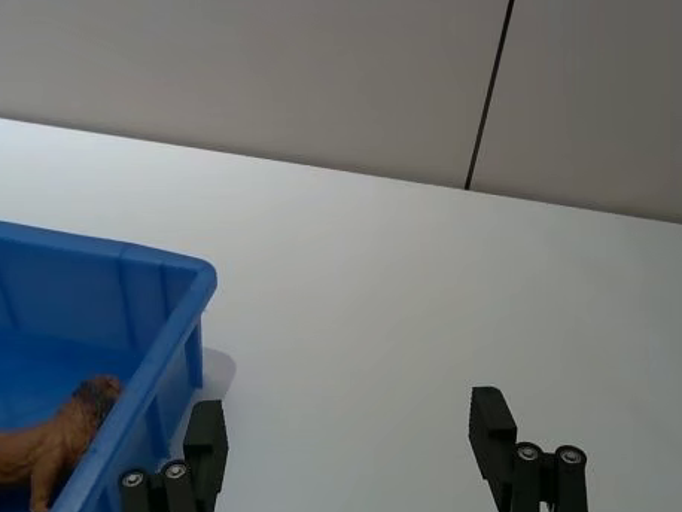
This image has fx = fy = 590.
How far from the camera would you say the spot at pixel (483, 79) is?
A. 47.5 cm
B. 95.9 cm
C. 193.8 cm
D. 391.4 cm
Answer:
A
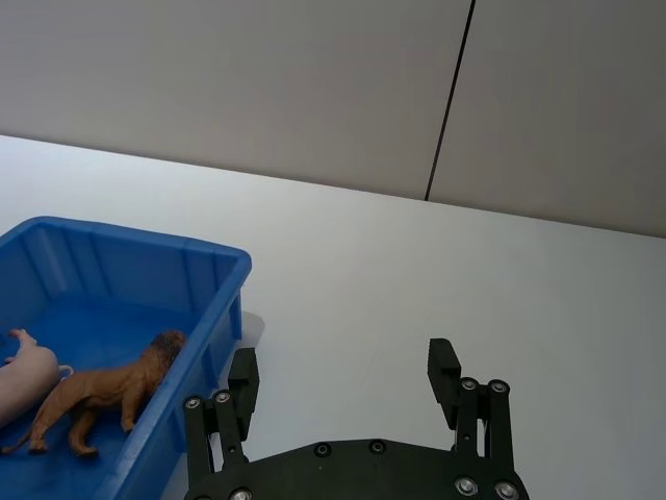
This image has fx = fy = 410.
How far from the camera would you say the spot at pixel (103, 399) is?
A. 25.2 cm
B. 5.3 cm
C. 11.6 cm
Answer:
A
